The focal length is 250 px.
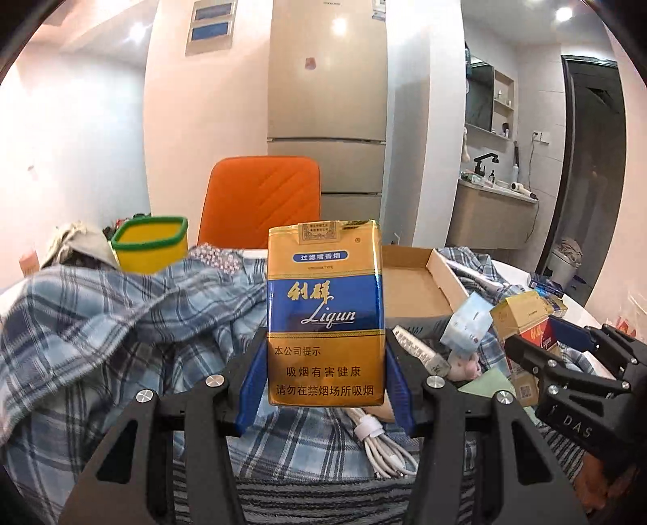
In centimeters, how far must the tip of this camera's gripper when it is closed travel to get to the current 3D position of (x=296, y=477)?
12.3

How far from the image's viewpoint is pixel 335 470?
15.0 cm

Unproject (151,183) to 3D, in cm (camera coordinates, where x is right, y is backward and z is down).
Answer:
(-117.6, -134.1, -58.9)

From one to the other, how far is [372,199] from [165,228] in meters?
0.92

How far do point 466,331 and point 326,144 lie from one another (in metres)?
0.95

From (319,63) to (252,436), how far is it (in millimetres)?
1163

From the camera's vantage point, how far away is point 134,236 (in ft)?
1.18

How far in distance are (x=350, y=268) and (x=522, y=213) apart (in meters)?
1.87

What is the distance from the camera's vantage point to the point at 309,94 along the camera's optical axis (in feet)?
2.75

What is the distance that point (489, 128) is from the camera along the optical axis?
4.393 ft

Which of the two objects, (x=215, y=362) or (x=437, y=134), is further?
(x=437, y=134)

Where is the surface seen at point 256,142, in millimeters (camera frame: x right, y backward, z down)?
(-401, -1347, -780)

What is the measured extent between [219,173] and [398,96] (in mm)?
1276

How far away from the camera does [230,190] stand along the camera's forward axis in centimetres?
65.3

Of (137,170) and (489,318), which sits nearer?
(489,318)

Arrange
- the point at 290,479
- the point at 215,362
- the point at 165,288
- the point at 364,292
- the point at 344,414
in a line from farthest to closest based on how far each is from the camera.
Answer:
the point at 165,288 > the point at 215,362 > the point at 344,414 > the point at 290,479 > the point at 364,292

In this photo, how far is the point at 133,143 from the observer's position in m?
2.21

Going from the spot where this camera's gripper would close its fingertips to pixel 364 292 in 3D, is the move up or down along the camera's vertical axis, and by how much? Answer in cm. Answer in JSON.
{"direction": "up", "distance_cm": 2.5}

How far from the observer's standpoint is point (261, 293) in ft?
1.12

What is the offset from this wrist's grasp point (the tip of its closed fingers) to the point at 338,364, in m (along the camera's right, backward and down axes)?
(0.007, 0.032, 0.005)

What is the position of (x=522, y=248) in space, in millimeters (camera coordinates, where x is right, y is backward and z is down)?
(1559, -1465, -162)

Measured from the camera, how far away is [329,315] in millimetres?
103

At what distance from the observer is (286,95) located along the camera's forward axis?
32.62 inches

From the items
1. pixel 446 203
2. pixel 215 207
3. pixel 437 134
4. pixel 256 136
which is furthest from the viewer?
pixel 256 136

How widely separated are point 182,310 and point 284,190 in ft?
1.53

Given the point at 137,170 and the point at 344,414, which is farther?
the point at 137,170

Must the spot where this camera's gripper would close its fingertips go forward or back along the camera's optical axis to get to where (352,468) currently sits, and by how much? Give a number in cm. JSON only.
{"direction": "forward", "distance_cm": 2.1}
